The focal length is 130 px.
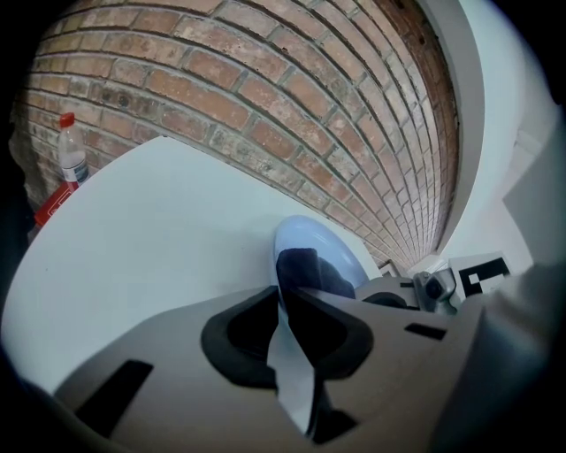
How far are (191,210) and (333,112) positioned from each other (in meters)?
0.332

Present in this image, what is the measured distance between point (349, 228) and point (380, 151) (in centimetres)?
32.5

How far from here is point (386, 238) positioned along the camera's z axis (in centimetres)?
69.3

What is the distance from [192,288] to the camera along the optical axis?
11.1cm

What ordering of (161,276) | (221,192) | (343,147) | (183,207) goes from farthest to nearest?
1. (343,147)
2. (221,192)
3. (183,207)
4. (161,276)

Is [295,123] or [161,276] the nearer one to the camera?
[161,276]

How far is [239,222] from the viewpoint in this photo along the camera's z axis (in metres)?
0.210

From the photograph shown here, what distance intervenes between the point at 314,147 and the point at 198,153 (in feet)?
0.844

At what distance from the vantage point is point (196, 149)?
9.53 inches

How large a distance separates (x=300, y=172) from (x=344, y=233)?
31.3cm

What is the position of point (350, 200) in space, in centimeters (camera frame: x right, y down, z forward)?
(23.7, -7.8, 42.4)

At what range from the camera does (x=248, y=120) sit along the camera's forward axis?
22.8 cm

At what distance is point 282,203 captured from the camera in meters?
0.334

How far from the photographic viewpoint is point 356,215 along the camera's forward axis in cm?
48.6

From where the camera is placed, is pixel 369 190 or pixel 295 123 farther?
pixel 369 190

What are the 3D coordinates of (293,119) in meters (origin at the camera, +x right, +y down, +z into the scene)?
(0.026, -0.215, 0.239)

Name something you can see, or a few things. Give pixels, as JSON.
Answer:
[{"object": "cloth", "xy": [305, 270]}, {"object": "bottle", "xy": [72, 151]}]

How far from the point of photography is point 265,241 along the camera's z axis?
22.3cm
